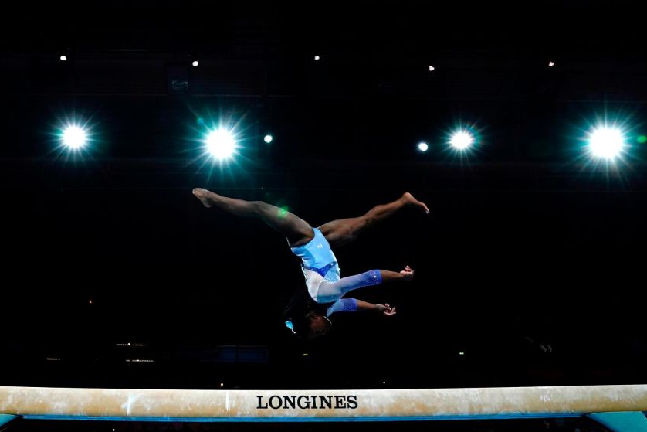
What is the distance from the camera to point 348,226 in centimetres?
497

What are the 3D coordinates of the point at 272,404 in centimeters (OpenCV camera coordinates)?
(-34, 127, 335)

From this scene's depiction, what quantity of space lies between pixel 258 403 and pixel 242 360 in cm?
911

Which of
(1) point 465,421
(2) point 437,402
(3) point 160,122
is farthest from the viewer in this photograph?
(1) point 465,421

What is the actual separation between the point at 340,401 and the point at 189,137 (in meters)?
5.41

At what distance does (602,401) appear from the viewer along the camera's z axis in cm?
350

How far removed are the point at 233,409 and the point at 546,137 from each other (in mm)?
6887

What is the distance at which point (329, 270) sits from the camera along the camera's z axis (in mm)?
4768

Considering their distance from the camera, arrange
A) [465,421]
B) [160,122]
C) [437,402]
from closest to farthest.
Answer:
1. [437,402]
2. [160,122]
3. [465,421]

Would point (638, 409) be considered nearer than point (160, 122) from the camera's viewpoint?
Yes

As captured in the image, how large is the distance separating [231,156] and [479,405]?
577 cm

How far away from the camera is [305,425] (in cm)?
1076

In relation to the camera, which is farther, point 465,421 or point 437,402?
point 465,421

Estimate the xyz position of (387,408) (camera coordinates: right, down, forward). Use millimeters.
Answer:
(431, 1300, 3416)

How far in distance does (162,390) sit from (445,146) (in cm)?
636

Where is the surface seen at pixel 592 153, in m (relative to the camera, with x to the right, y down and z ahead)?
(4.46, -1.04, 8.49)

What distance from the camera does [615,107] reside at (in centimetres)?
823

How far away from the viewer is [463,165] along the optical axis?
856cm

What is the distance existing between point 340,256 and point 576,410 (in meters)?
6.28

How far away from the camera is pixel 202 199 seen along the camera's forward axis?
4165 mm

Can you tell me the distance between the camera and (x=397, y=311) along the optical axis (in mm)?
11177

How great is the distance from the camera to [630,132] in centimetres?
810
